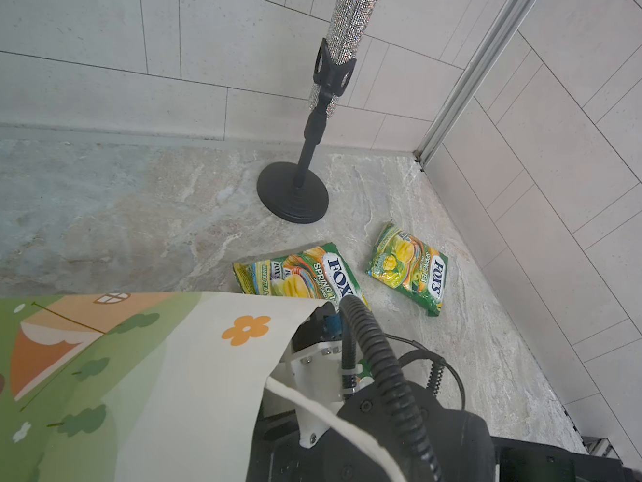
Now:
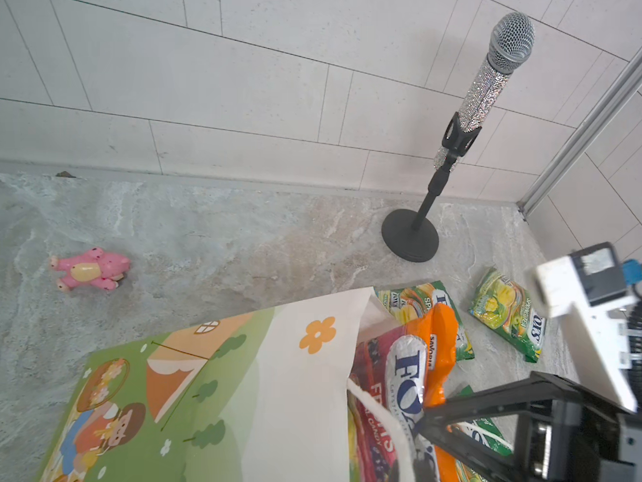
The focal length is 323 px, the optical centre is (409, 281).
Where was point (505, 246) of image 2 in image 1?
[403, 199]
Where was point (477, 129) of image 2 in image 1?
[351, 62]
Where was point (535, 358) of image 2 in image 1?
[437, 312]
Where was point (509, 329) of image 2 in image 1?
[409, 287]
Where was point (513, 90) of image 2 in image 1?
[394, 19]
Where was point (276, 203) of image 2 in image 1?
[97, 160]
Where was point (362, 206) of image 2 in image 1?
[228, 160]
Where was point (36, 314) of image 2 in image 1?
out of view
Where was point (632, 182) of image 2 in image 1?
[517, 127]
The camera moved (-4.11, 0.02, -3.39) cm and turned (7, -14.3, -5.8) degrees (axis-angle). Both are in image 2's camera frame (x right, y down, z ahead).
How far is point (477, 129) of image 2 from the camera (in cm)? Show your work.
In image 1: (351, 62)
Lens distortion: small, but non-square pixels can throw off triangulation
Depth by eye ≈ 46.6 cm
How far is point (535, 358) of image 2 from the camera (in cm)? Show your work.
In image 1: (437, 312)
Lens distortion: small
Without the rotation = (437, 312) rotated by (-7, 14.3, 5.8) degrees = (518, 363)
Shift in x = 518 - 535 = -17 px
Pixels from centre = 518 - 409 = 109 px
Depth = (focal length × move right - pixels from centre × move ahead) / shift = (323 × (-4.11) - 109 × (-3.39)) / (-17) = (-1327.53 - (-369.51)) / (-17) = -958.02 / (-17) = 56.4 cm
